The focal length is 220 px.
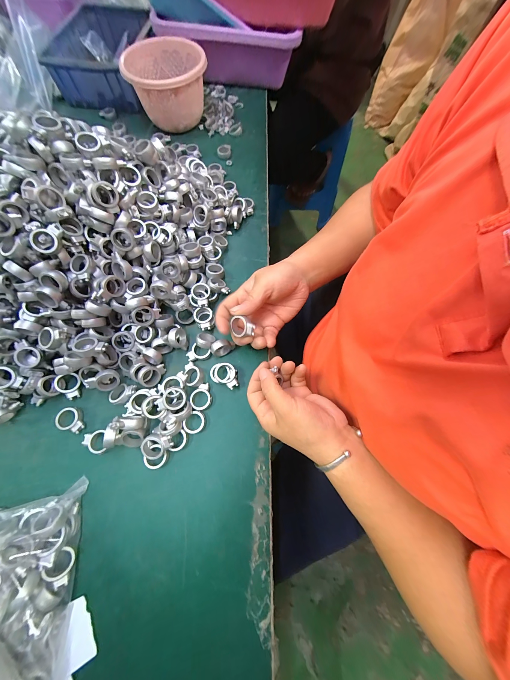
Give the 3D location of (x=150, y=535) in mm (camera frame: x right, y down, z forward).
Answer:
(-114, 213, 242)

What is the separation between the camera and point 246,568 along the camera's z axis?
230mm

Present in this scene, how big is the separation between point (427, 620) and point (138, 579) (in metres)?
0.263

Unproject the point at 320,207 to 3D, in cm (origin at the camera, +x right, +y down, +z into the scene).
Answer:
(34.4, -69.1, 116.4)

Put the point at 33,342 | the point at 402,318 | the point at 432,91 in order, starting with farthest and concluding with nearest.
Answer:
the point at 432,91
the point at 33,342
the point at 402,318

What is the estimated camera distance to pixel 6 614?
0.609 ft

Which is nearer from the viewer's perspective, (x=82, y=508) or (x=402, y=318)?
(x=402, y=318)

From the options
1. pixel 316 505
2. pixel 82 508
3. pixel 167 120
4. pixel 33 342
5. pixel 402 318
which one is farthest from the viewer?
pixel 167 120

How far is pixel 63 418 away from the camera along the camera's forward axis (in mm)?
270

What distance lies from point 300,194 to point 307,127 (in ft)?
0.903

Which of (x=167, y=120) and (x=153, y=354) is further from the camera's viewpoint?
(x=167, y=120)

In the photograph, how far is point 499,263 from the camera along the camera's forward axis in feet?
0.376

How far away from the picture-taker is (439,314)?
15.7 centimetres

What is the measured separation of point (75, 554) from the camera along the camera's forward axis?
0.229 meters

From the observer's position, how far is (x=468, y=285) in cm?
14.1

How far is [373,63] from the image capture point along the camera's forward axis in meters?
0.690

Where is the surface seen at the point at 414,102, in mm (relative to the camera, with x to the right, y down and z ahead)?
(840, -1250, 1176)

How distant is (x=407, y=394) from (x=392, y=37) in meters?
1.883

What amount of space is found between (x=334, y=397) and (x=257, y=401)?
10.5 cm

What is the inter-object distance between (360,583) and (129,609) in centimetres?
102.2

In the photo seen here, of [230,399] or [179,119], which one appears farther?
[179,119]

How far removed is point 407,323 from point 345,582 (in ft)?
3.696

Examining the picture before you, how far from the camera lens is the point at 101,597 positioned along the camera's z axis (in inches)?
8.72
